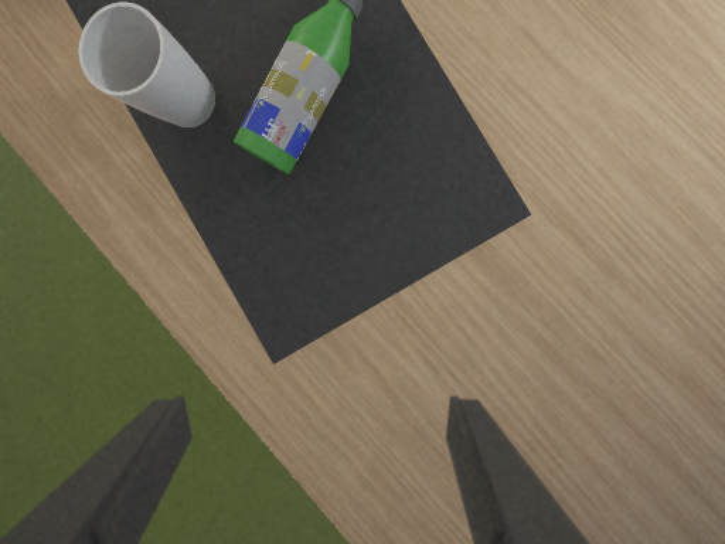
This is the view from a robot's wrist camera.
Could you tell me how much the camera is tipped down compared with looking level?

83 deg

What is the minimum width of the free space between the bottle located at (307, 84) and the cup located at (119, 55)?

5.0 centimetres

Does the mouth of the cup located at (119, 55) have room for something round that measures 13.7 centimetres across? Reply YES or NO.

NO

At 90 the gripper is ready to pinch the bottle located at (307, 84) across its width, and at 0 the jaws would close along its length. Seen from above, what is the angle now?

60 deg

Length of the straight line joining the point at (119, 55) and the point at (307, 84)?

17.0 centimetres

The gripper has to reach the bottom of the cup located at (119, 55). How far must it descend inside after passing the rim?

9.1 centimetres

